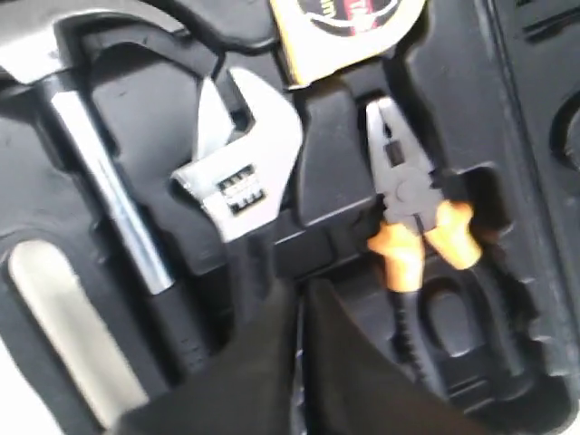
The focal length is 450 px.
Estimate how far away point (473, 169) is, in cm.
18.0
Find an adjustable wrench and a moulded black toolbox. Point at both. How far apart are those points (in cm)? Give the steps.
Adjustable wrench: pixel (236, 178), depth ≈ 16.6 cm
Moulded black toolbox: pixel (480, 77), depth ≈ 16.8 cm
Difference in the image plane ≈ 9.8 cm
Depth difference = 16.8 - 16.6 = 0.2 cm
Distance = √(difference in the image plane² + depth difference²) = √(9.8² + 0.2²) = 9.8 cm
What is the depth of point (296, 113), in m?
0.164
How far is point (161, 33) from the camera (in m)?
0.159
